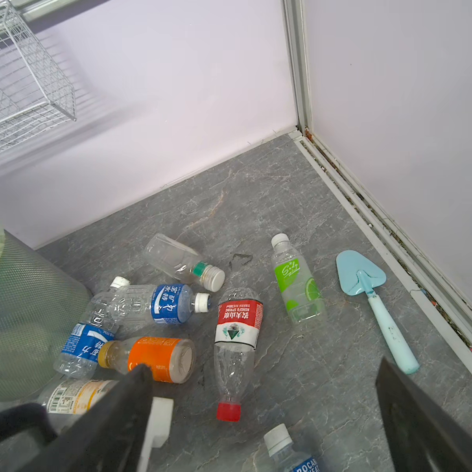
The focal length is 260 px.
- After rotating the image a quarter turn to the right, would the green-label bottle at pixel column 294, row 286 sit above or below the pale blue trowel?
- above
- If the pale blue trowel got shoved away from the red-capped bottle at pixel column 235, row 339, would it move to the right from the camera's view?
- yes
